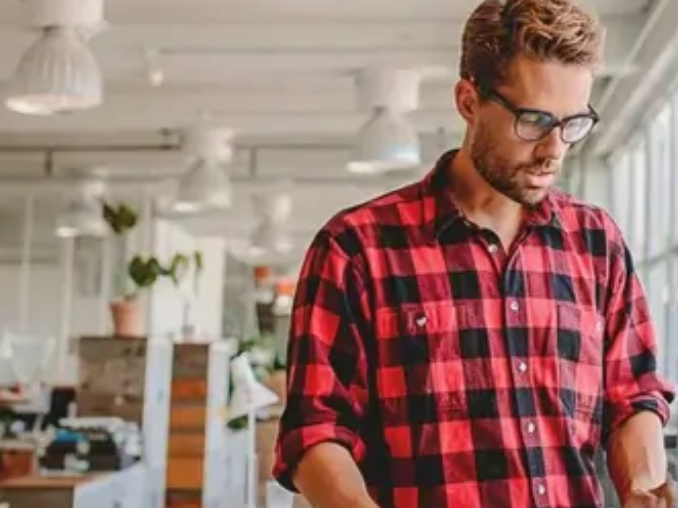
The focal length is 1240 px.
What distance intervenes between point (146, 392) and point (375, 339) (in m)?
5.15

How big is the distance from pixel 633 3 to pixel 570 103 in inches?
219

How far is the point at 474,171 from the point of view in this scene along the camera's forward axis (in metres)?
1.76

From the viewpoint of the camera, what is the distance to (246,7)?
7.10 meters

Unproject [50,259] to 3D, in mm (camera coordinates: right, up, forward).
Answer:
(-3090, -56, 13539)

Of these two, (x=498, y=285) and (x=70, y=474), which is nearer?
(x=498, y=285)

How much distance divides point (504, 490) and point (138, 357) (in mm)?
5254

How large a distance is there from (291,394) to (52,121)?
8670 millimetres

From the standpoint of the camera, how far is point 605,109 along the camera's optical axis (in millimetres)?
8213

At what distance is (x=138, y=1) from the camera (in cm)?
703

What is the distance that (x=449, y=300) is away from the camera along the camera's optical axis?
1.72 meters

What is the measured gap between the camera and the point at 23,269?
13421mm

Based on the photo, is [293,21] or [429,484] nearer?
[429,484]

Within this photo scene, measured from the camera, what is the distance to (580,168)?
9620 millimetres

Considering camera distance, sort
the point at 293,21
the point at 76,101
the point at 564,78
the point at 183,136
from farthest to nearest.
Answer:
1. the point at 183,136
2. the point at 293,21
3. the point at 76,101
4. the point at 564,78

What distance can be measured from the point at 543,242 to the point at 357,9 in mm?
5401

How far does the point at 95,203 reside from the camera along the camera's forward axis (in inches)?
458

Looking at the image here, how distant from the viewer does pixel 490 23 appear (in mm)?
1655

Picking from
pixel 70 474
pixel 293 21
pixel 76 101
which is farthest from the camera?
pixel 293 21

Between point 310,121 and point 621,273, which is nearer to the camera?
point 621,273

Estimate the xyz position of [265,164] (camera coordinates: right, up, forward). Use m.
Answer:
(-0.69, 0.84, 11.81)

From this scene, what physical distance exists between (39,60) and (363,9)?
2.38 meters

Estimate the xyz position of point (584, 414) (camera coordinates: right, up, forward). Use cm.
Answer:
(35, -23, 173)
